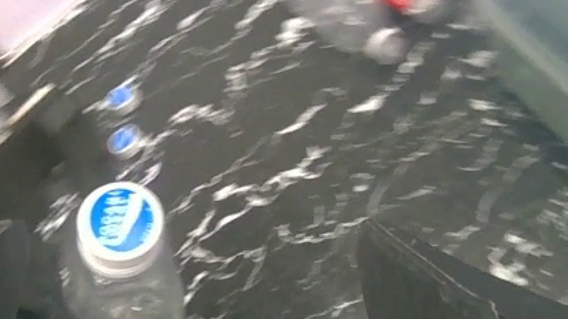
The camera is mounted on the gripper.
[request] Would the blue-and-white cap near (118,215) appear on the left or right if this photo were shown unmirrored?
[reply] left
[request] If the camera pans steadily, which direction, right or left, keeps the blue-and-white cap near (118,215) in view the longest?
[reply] left
